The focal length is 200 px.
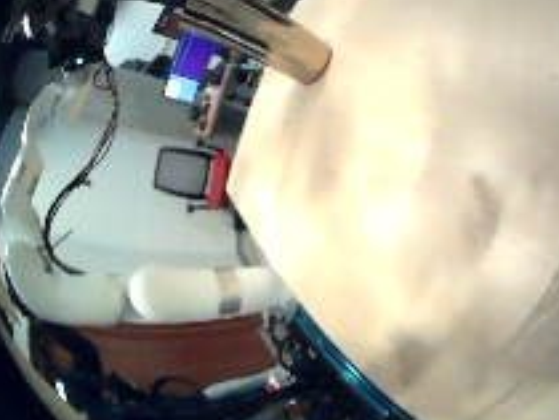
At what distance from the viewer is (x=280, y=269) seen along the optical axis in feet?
1.327

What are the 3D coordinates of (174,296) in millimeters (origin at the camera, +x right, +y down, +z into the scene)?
(-183, 150, 324)

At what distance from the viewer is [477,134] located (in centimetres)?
12.1

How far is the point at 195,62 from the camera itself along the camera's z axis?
150.9 centimetres

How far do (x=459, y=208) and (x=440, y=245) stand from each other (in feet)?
0.138

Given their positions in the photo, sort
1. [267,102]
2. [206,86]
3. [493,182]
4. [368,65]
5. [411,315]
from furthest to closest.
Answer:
[206,86], [267,102], [368,65], [411,315], [493,182]

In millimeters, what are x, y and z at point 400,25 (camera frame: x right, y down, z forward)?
(170, -276, 180)

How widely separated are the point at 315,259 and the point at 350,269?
0.233 ft

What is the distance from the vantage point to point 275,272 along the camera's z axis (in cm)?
45.3

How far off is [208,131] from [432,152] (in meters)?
1.302

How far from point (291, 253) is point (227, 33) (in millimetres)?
399

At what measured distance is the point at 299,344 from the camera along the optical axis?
429 mm

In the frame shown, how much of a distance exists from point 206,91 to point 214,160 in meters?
0.637

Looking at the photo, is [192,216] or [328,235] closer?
[328,235]

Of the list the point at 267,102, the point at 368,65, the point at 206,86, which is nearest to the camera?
the point at 368,65

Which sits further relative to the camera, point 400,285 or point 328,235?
point 328,235

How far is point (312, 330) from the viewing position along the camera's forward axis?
0.386 meters

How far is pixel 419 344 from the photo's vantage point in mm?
166

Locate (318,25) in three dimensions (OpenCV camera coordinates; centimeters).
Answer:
(7.3, -46.0, 36.1)

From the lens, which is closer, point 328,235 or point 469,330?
point 469,330

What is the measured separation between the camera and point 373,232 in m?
0.229

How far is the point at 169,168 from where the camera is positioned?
1788 mm
